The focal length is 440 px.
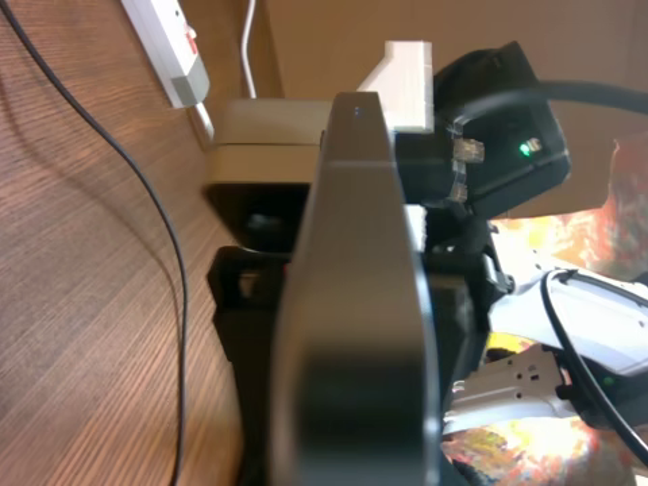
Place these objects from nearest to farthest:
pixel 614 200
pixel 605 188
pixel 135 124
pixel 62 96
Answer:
pixel 62 96 < pixel 135 124 < pixel 605 188 < pixel 614 200

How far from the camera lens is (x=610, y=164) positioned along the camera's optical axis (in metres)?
0.862

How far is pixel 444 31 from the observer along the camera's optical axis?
771mm

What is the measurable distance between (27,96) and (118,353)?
0.162 meters

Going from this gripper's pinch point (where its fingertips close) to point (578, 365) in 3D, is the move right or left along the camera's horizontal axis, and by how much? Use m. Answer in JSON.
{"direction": "right", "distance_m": 0.194}

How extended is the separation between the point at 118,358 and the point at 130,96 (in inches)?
7.58

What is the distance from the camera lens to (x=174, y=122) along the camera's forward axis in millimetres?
406

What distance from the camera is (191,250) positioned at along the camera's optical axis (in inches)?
16.32

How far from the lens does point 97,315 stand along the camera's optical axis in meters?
0.284

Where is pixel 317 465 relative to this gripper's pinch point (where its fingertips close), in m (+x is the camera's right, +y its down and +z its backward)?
(-0.007, -0.012, 0.052)

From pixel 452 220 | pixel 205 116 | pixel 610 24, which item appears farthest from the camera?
pixel 610 24

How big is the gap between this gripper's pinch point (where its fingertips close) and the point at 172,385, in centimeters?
30.4

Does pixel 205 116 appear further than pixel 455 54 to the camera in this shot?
No

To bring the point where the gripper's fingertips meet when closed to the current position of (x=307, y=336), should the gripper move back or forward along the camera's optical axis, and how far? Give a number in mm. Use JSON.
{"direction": "back", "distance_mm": 48}

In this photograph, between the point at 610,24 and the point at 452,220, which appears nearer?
the point at 452,220

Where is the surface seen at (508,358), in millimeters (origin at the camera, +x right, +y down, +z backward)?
(182, 114, -417)

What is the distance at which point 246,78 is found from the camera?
617 mm

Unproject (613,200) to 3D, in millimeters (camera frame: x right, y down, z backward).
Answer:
(1655, -244, -2367)

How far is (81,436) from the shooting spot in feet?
0.854

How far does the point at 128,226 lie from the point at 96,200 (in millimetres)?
37

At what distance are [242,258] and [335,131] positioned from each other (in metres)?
0.079

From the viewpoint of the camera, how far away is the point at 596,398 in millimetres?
340

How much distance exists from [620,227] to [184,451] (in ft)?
9.687

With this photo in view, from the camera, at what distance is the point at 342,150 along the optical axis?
79 millimetres

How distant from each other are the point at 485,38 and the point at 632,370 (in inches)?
25.71

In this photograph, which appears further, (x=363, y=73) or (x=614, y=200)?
(x=614, y=200)

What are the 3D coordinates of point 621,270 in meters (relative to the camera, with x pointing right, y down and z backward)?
(1.835, 0.171, -2.548)
